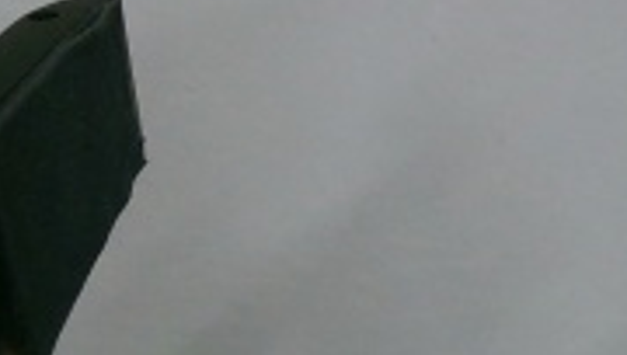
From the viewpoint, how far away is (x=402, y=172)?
6.63 inches

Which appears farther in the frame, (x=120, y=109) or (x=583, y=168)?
(x=583, y=168)

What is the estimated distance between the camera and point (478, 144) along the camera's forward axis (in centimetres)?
17.4

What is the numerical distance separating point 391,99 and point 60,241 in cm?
10.5

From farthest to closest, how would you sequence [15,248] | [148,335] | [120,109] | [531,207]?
[531,207] → [148,335] → [120,109] → [15,248]

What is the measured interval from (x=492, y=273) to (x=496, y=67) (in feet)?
0.181

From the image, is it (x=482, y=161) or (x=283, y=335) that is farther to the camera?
(x=482, y=161)

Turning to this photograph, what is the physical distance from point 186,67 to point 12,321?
10.4 centimetres

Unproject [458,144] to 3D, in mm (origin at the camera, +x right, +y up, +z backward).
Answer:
(34, 8, -173)

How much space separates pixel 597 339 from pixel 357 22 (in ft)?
0.305

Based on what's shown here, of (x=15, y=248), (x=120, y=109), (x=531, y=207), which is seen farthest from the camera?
(x=531, y=207)

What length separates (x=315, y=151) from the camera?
169mm

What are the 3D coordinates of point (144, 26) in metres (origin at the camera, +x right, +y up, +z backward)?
(-0.040, 0.037, -0.182)

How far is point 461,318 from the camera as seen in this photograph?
0.502 ft

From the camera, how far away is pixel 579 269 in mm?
160

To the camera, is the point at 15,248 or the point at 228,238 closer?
the point at 15,248

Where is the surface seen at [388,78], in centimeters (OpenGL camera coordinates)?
(1.8, 2.4, -18.1)

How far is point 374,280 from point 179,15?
0.081 m

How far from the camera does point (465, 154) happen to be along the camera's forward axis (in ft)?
0.565

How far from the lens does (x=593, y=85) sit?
186 millimetres

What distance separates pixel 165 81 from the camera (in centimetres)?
17.5

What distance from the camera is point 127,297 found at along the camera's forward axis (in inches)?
5.89

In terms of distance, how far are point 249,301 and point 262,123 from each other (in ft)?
0.136
